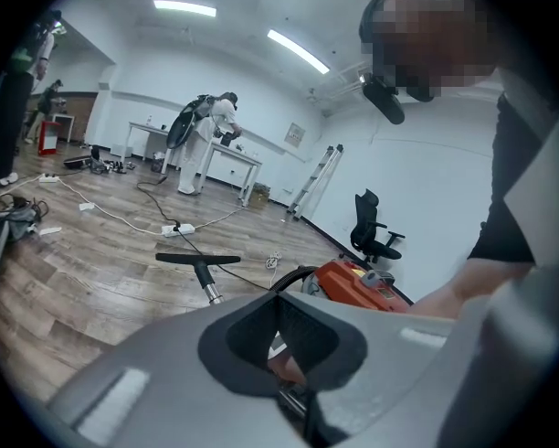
deeper of pixel (322, 154) and pixel (153, 182): Pixel (322, 154)
deeper of pixel (372, 152) and pixel (192, 157): Pixel (372, 152)
deeper of pixel (272, 133) and pixel (198, 223): Pixel (272, 133)
point-to-point distance pixel (153, 182)–pixel (322, 154): 12 feet
pixel (247, 145) camera depth: 10 feet
pixel (247, 145) → pixel (192, 157) length: 7 feet
point-to-point distance pixel (198, 223)–pixel (372, 152): 10 feet
